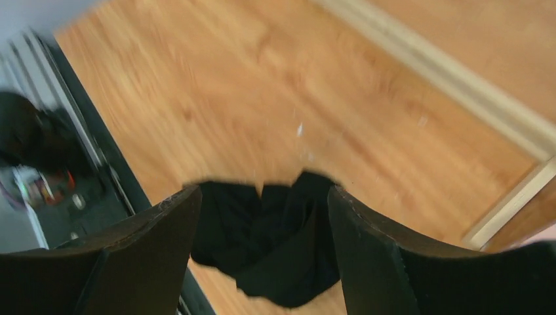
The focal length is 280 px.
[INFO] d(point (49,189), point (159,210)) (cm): 43
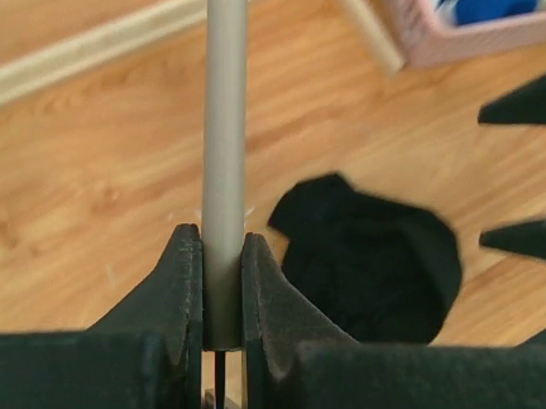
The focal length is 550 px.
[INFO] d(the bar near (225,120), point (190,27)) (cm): 42
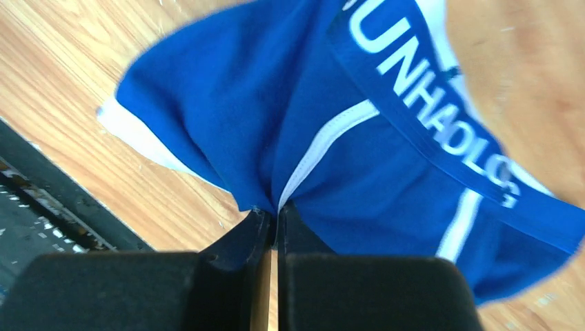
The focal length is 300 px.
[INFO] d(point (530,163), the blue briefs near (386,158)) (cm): 10
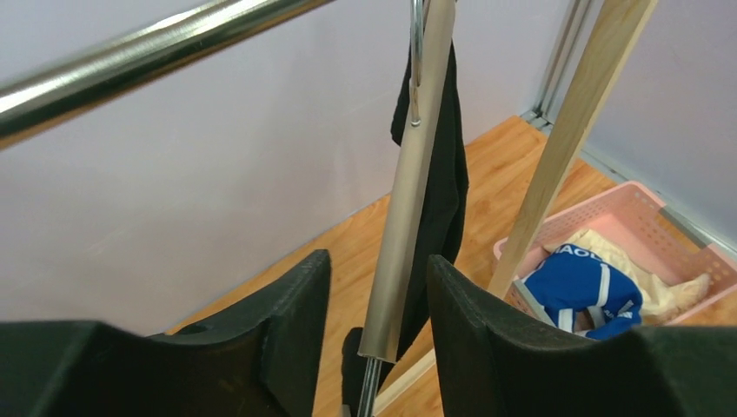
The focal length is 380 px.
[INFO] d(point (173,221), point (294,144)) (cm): 19
